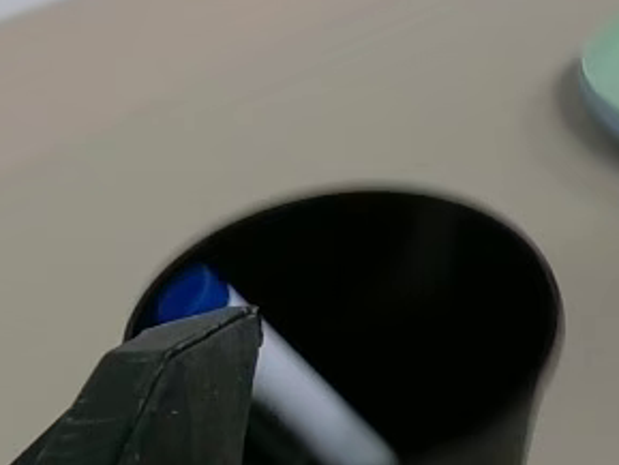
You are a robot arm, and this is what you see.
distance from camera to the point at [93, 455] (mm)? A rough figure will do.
Estimated at 70 mm.
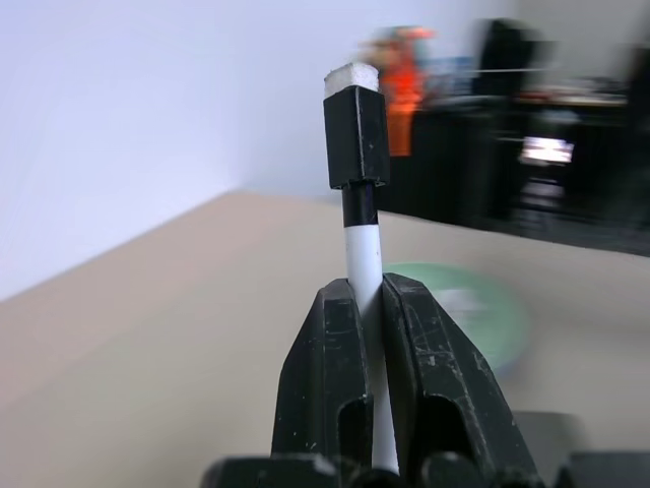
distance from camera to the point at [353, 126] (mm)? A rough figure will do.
Estimated at 93 mm.
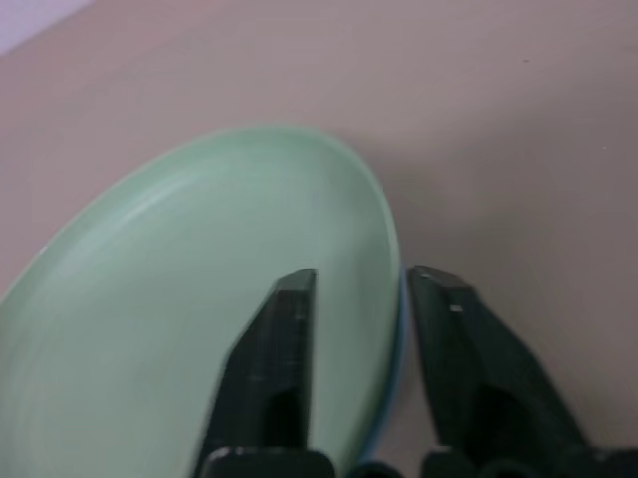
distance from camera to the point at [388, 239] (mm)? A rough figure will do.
Estimated at 108 mm.
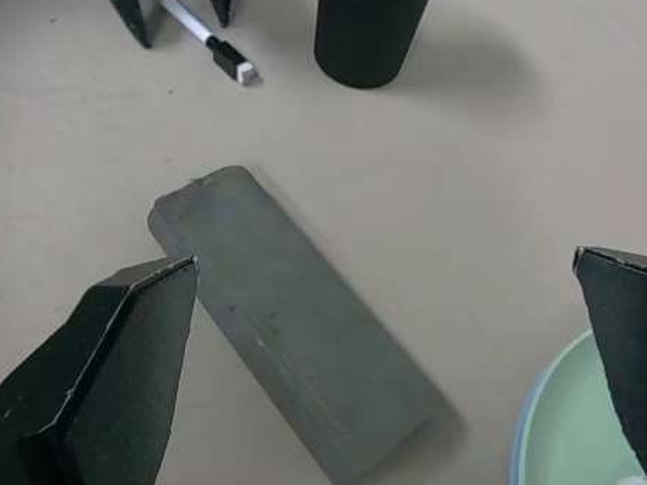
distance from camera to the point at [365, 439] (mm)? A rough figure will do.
Estimated at 230 mm.
